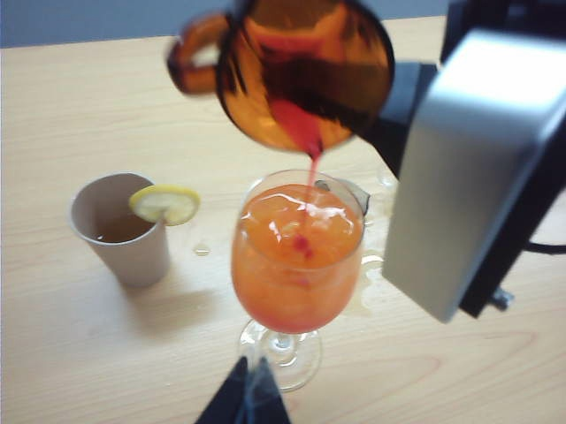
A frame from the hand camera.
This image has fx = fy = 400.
Does the lemon slice lie on the left-hand or right-hand side of the gripper?
=> left
Does the beige paper cup lie on the left-hand or right-hand side of the gripper?
=> left
how much further forward from the fingertips to the lemon slice
Roughly is fine.
=> 220 millimeters
How far should I advance the hand so its fingertips are level with the beige paper cup? Roughly is fine.
=> 194 millimeters
